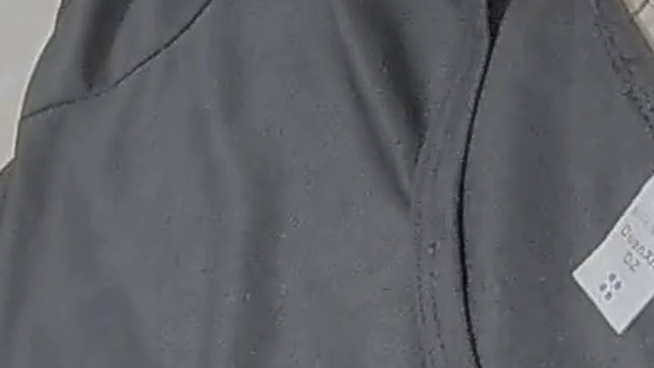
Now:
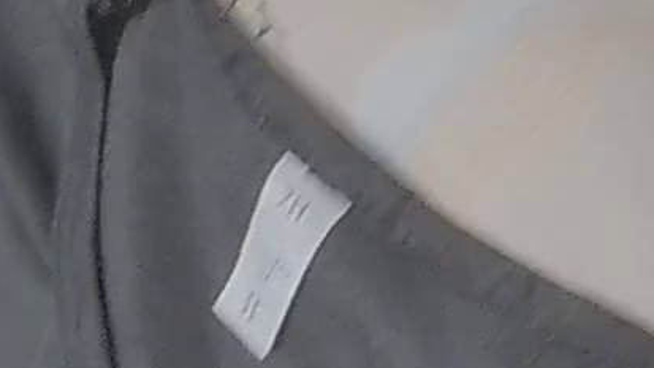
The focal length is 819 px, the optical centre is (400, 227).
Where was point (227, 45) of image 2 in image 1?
[624, 45]
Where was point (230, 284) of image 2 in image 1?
[592, 260]
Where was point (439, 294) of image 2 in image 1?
out of view
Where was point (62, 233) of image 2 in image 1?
[426, 170]
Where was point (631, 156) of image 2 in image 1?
out of view
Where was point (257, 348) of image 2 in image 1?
[614, 323]
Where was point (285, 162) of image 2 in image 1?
out of view
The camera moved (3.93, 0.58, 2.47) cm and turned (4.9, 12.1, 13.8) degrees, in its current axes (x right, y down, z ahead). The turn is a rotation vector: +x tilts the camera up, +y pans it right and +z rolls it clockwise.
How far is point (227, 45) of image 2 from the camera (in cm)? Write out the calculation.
Same point in image 1: (624, 45)
Lens distortion: too large to triangulate
Depth: about 16.9 cm
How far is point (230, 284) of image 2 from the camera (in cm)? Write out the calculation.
Same point in image 1: (592, 260)
Lens distortion: small
Without the rotation = (592, 260) rotated by (-4.9, -12.1, -13.8) degrees = (428, 303)
Disparity in x = 428 - 230 = 198 px
Pixels from centre = 428 - 400 = 28 px
Depth = (focal length * move right - pixels from centre * move ahead) / disparity = (819 * 3.93 - 28 * 2.47) / 198 = (3218.67 - 69.16) / 198 = 3149.51 / 198 = 15.9 cm
